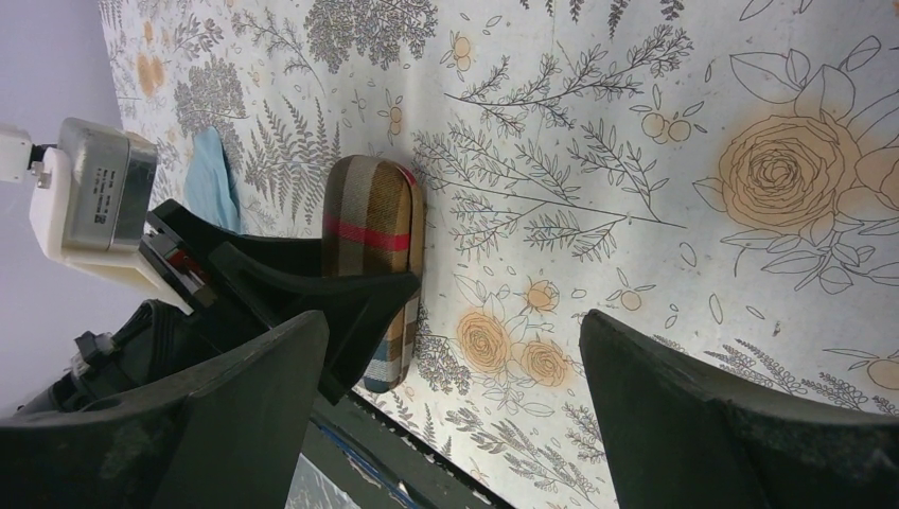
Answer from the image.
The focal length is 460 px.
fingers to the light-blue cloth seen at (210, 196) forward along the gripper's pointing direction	27.4 cm
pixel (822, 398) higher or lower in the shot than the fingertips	lower
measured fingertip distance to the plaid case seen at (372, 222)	12.7 cm
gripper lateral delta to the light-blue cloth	left: 25.4 cm
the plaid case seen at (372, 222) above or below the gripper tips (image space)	above
